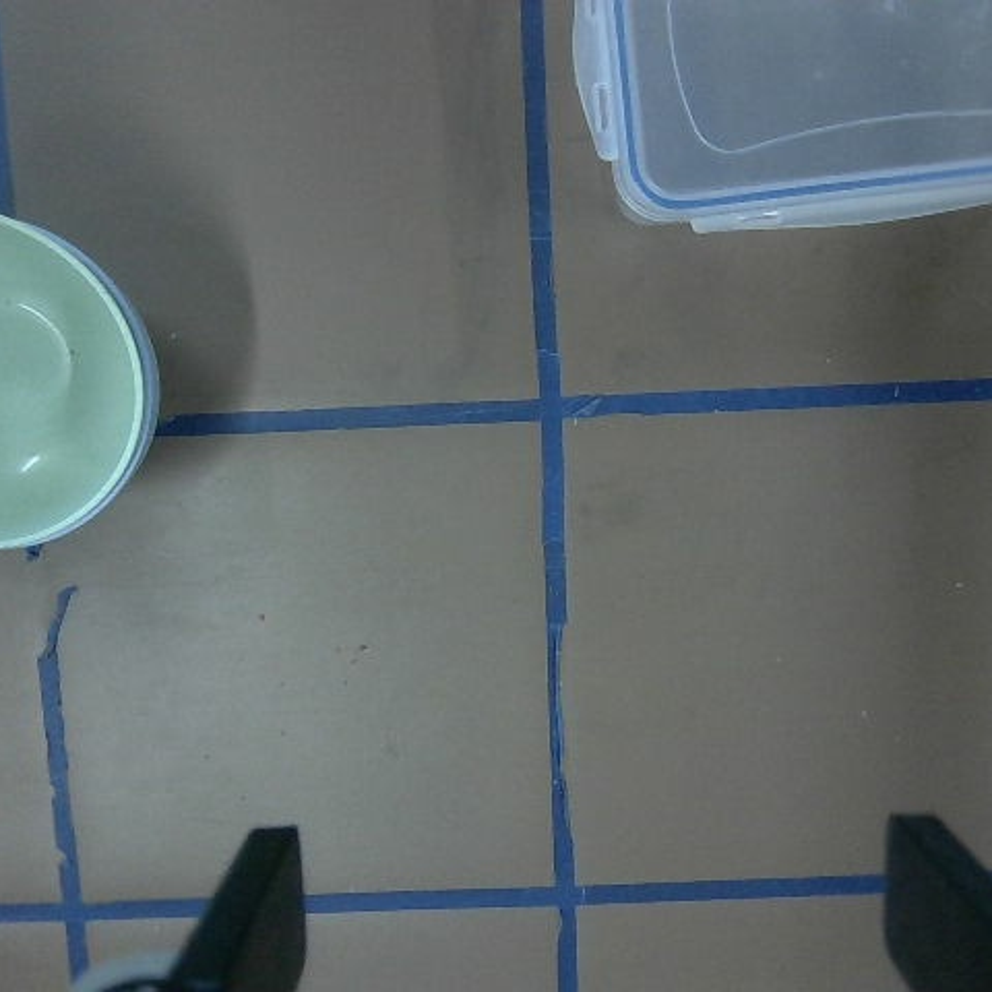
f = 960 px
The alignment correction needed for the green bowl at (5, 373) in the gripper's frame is 24 cm left and 8 cm up.
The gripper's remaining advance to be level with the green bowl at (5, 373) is 28 cm.
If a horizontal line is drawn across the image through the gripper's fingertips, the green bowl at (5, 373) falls above it.
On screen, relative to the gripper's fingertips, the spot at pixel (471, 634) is higher.
